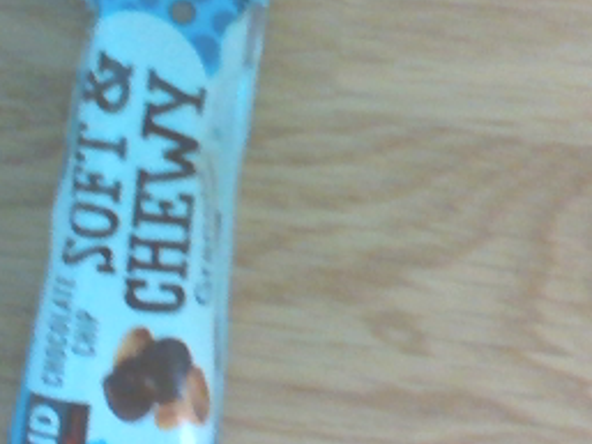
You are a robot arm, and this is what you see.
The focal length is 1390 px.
camera range to the spot at pixel (x=233, y=265) (m) = 0.221
3D distance between the spot at pixel (x=245, y=132) and the protein bar @ (x=137, y=270) (m) = 0.034
distance between the spot at pixel (x=114, y=79) and the spot at pixel (x=47, y=346) (m) = 0.039
the protein bar @ (x=137, y=270) distance from viewpoint (m) = 0.195
depth reading for the spot at pixel (x=245, y=132) (m) = 0.217
dist the spot at pixel (x=65, y=81) to the spot at pixel (x=233, y=265) (m) = 0.039
